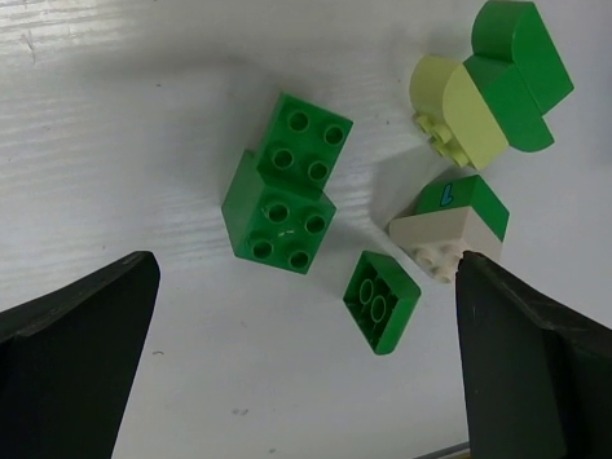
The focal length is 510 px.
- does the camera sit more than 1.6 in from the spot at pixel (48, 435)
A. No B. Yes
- B
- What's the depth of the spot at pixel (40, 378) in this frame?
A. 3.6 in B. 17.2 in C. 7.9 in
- A
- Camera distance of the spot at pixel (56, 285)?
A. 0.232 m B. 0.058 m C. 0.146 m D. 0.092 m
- A
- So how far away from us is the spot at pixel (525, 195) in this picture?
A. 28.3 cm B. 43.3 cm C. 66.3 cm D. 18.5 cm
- A
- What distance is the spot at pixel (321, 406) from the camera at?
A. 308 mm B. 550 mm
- A
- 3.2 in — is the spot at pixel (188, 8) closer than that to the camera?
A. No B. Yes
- A
